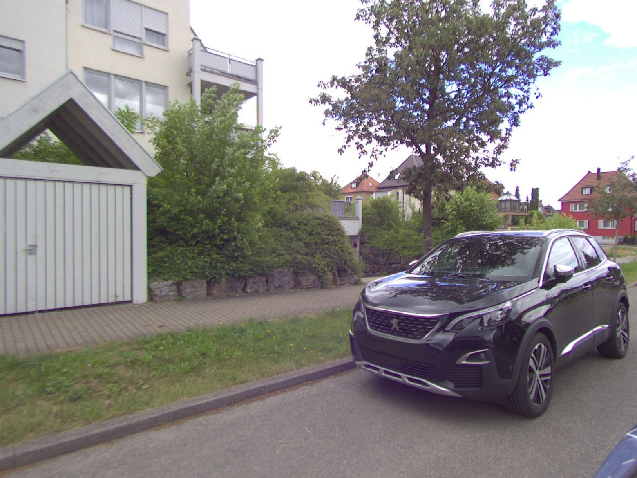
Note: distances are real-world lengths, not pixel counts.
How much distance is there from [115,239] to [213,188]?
214 centimetres

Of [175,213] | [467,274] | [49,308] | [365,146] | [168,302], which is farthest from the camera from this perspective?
[175,213]

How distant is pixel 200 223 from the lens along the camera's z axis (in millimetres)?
8349

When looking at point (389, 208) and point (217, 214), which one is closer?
point (217, 214)

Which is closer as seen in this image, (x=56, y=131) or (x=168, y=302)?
(x=168, y=302)

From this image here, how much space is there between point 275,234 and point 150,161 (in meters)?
3.59

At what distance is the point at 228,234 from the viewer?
8.75 m

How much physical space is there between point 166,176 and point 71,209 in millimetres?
2465

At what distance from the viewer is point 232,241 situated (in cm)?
893

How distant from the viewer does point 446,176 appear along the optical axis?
735 centimetres

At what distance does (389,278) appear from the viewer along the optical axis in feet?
15.0

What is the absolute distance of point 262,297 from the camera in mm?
8475

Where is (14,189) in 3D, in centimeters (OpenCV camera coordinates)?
(-473, -75, 625)

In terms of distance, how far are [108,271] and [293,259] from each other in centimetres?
427

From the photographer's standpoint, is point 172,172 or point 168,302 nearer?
point 168,302

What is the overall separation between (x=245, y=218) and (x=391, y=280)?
18.5ft

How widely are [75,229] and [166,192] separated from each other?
2.40 m

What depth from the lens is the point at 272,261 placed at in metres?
9.42

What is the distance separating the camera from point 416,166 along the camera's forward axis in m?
7.37

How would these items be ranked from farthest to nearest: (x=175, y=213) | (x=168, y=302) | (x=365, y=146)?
1. (x=175, y=213)
2. (x=365, y=146)
3. (x=168, y=302)

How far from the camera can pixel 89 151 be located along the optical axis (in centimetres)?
865

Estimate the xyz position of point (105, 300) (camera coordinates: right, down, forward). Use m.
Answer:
(-3.76, 1.05, 7.14)

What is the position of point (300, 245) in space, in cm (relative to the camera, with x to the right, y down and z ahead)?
(-47, 16, 1069)
